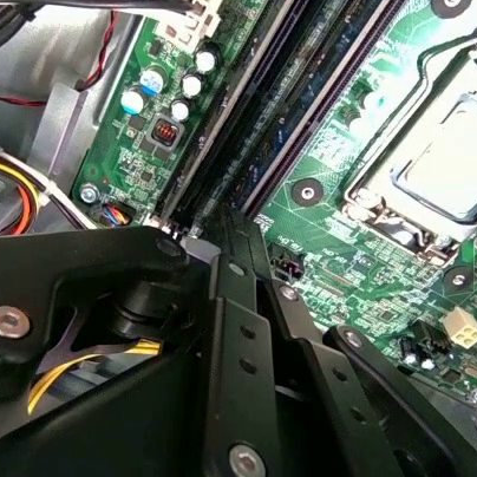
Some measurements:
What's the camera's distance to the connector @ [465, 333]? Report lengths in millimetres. 193 millimetres.
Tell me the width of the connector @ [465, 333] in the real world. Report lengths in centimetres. 1.4 centimetres.
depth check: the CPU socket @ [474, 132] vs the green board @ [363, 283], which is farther The green board.
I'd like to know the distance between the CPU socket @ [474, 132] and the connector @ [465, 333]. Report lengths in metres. 0.084 metres.
